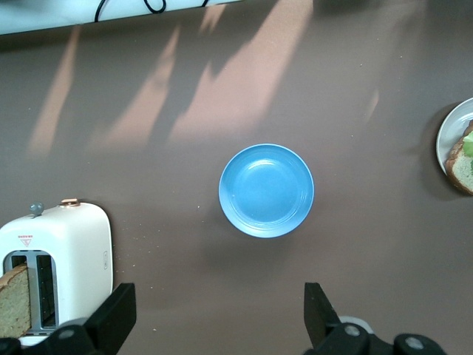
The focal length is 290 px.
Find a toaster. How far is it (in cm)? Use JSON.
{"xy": [63, 242], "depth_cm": 47.6}
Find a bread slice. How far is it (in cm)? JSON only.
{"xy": [15, 318], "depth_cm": 45.7}
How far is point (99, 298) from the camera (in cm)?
57.7
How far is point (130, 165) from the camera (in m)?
0.624
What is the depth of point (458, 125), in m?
0.601
